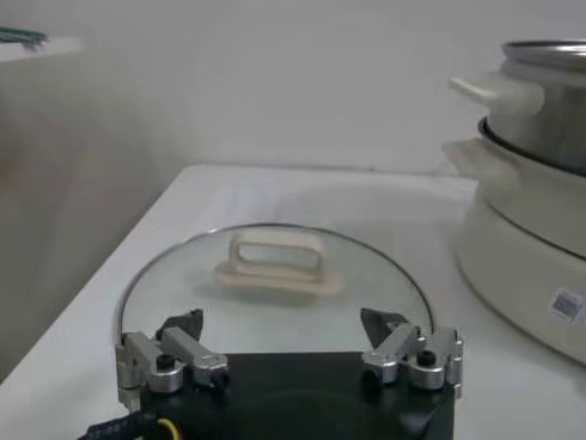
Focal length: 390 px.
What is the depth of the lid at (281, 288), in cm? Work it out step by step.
Real size ≈ 28.2 cm
Endpoints: (128, 288), (417, 288)
Size in the image = 417 - 128 = 289 px
Distance from the camera = focal length × real size / size in the image = 390 × 28.2 / 289 = 38.1 cm
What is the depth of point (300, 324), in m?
0.341
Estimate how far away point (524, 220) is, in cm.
30.9
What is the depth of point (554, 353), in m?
0.312
